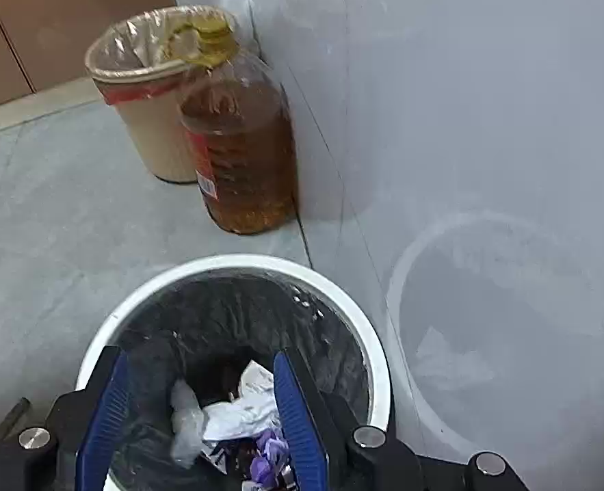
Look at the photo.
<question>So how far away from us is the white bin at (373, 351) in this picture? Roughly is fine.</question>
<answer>13 inches.</answer>
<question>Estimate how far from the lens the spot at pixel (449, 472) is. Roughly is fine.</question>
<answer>3 inches.</answer>
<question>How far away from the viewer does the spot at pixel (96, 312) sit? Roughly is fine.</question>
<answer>25 inches.</answer>
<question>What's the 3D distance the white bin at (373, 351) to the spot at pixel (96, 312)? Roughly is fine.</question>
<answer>20 inches.</answer>
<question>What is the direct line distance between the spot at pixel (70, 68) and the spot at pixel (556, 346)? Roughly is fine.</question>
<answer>46 inches.</answer>
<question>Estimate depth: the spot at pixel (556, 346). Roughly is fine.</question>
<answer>5 inches.</answer>
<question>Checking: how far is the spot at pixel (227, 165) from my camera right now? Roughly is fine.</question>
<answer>24 inches.</answer>
